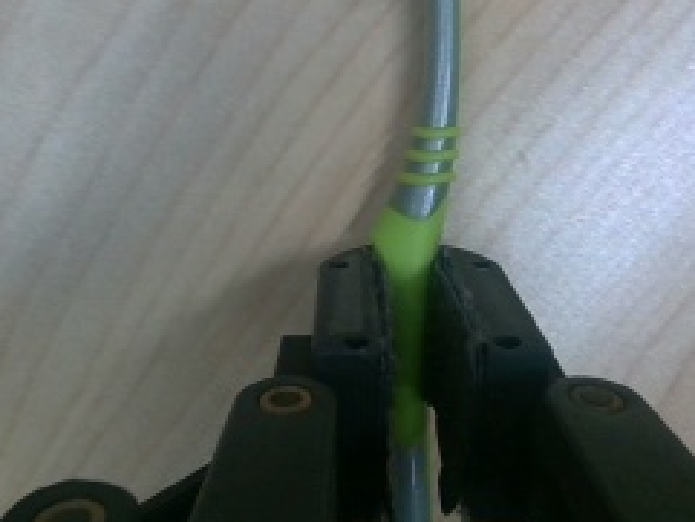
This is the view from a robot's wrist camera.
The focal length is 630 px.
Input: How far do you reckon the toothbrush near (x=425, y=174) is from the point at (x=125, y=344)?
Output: Around 6.0 centimetres
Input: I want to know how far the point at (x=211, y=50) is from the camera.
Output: Around 10.4 centimetres
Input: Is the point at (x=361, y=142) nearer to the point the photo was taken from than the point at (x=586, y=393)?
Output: No
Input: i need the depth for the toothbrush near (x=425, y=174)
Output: Around 9.4 centimetres
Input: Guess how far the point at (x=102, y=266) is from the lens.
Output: Around 10.8 centimetres
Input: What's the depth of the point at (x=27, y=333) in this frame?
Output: Around 10.9 centimetres
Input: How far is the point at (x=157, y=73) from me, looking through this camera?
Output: Around 10.4 centimetres
